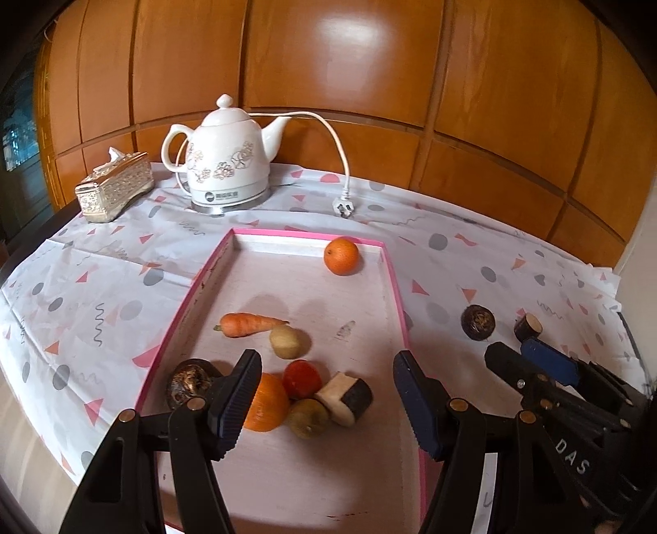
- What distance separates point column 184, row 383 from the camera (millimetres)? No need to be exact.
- 140mm
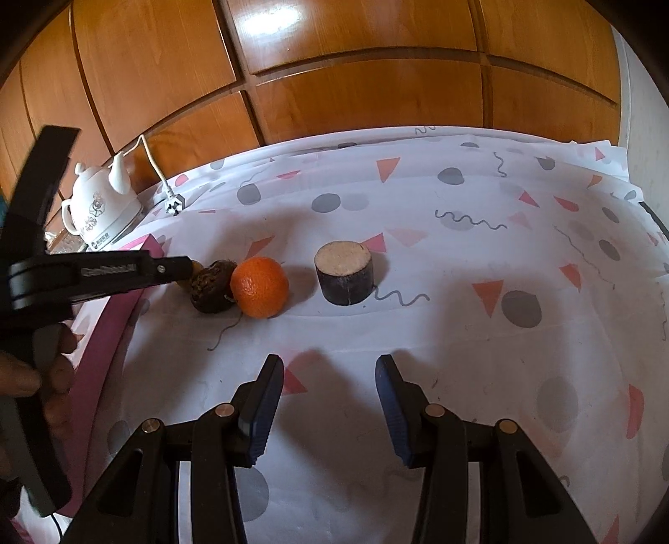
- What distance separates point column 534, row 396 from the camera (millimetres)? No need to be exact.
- 89mm
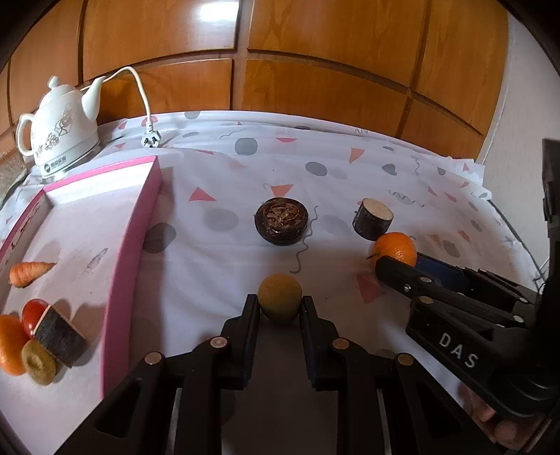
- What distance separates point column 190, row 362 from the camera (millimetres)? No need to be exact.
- 60mm
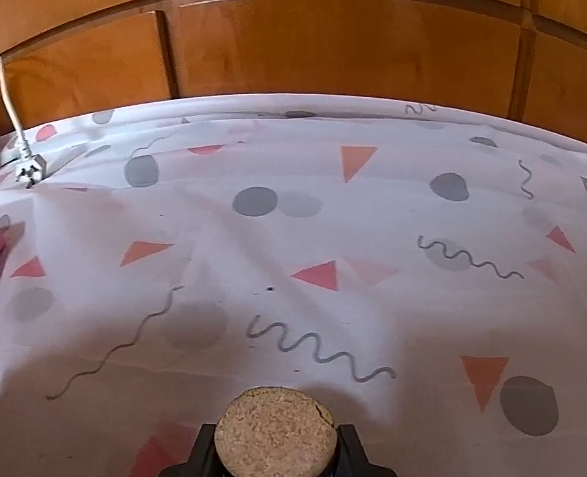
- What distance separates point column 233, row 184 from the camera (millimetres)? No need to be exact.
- 274mm
